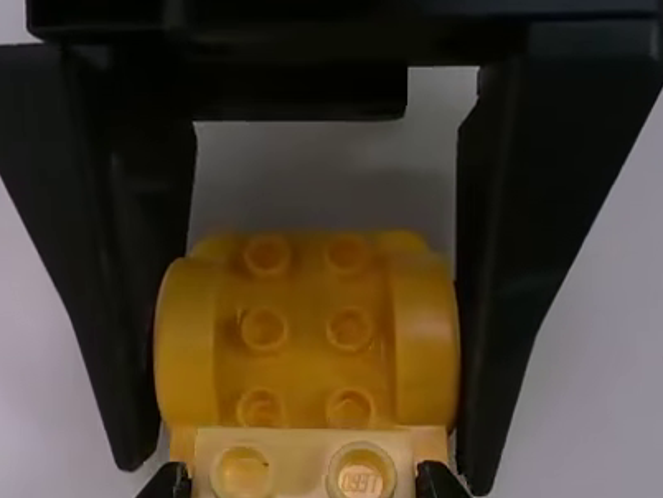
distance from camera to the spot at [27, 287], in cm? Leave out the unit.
15.7
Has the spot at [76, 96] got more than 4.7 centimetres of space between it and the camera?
yes
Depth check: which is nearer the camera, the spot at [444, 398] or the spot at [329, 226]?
spot at [444, 398]
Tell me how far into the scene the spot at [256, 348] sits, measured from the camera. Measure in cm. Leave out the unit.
12.0
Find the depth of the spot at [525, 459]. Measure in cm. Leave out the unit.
13.6
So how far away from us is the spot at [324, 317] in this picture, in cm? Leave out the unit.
12.5
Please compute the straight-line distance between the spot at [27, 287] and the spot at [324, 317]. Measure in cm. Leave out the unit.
8.2
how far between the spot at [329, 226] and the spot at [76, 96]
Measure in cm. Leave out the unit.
8.0
